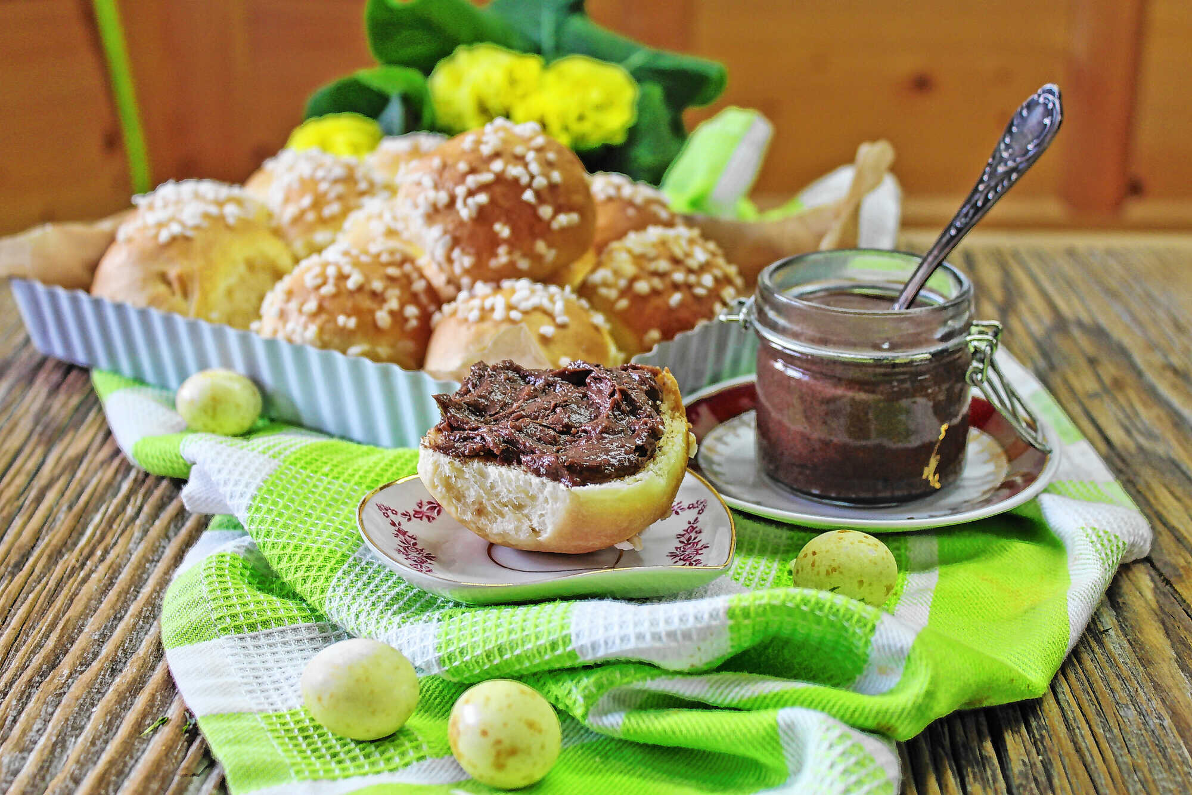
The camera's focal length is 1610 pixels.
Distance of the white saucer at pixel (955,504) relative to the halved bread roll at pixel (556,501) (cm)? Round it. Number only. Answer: 16
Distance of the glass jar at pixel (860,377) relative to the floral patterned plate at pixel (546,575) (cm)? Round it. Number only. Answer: 13
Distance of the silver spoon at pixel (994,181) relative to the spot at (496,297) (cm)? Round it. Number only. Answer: 20
